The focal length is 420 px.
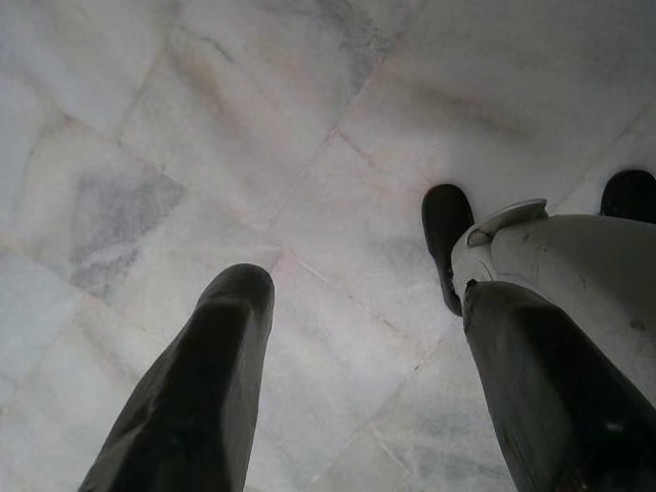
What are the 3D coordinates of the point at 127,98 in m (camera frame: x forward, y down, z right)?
(0.641, -0.225, -0.314)

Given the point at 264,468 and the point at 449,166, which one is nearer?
the point at 449,166

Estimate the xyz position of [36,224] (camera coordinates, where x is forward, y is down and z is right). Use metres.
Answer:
(0.697, -0.034, -0.494)

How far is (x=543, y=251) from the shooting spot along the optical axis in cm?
19.8

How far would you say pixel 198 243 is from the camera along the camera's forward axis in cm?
66.9

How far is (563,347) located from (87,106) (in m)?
0.754

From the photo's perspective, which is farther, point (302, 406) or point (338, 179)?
point (302, 406)

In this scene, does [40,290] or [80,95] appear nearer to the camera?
[80,95]

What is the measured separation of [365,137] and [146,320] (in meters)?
0.469

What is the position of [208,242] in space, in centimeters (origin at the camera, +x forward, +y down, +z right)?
(66.7, -0.5, -19.6)

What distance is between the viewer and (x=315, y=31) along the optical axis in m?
0.591

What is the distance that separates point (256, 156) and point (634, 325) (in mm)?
564

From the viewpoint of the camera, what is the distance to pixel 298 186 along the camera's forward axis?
0.633 meters

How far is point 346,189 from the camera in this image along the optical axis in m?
0.625

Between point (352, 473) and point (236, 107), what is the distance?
617 mm

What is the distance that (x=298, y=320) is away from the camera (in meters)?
0.669

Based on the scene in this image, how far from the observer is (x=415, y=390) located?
66.4 cm

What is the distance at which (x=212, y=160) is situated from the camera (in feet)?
2.107

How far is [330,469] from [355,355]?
0.211 meters

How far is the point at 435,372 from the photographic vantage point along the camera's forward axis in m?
0.655

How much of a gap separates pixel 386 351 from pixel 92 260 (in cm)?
50.7
